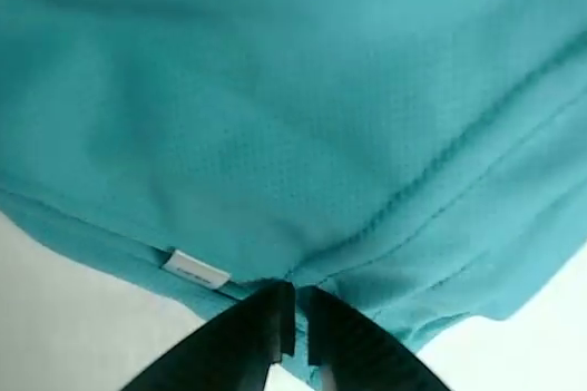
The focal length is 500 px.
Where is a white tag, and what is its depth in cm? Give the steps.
Pixel: (182, 264)
Opposite edges: (170, 259), (223, 283)
Size in the image = sqrt((223 - 170)^2 + (283 - 259)^2) = 58 px
Real size ≈ 1.5 cm
Depth = focal length * real size / size in the image = 500 * 1.5 / 58 = 12.9 cm
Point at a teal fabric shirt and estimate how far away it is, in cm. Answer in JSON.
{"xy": [404, 138], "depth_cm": 11.9}
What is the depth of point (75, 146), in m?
0.120
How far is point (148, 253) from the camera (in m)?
0.130
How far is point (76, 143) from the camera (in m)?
0.120
